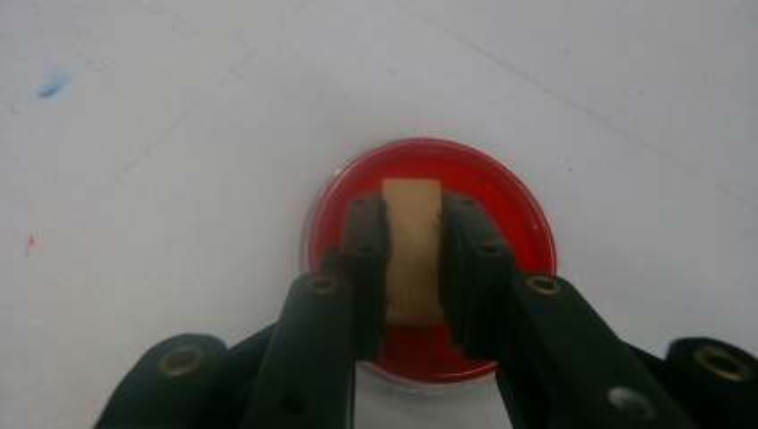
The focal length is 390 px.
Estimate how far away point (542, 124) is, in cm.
15.7
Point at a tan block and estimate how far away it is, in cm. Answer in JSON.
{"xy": [412, 251], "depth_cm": 9.2}
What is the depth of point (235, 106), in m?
0.15
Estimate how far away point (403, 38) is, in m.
0.17
